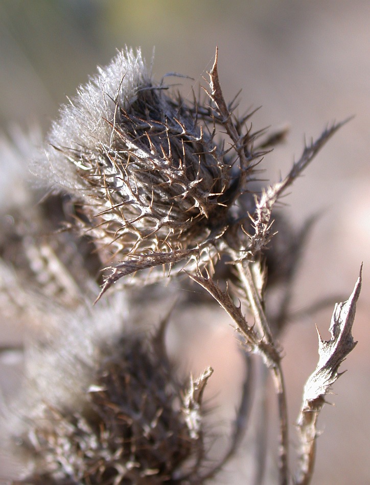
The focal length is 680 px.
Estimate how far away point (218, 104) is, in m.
0.071
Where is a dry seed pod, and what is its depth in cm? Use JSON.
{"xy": [137, 163], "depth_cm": 7.4}
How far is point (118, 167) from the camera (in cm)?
7.4
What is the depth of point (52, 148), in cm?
7.9
